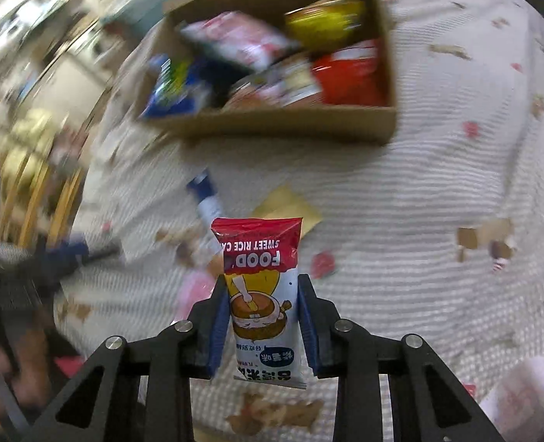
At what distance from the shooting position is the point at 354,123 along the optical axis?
17.1 cm

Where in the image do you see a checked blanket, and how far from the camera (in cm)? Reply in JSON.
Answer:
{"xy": [447, 204], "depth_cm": 16.4}

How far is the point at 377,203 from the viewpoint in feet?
0.62

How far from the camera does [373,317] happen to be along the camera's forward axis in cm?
15.9

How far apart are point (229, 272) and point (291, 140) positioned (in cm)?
17.7

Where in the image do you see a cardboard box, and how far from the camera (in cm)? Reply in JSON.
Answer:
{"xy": [284, 122], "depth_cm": 19.6}

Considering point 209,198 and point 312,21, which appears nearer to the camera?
point 312,21

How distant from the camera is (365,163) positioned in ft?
0.66

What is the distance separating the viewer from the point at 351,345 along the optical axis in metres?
0.06

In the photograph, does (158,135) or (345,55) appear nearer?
(345,55)

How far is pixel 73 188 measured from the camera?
1.08 m

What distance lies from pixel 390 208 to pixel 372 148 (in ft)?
0.20

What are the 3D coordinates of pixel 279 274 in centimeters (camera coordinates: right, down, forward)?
(0.3, 2.2, 9.8)

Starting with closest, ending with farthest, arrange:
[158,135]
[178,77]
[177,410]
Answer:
1. [177,410]
2. [178,77]
3. [158,135]

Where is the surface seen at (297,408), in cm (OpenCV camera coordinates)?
(2.0, 14.0, 13.8)

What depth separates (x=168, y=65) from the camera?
213mm

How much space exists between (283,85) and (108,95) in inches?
108.19

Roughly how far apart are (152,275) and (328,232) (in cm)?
19.2

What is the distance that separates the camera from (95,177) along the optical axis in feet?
1.24
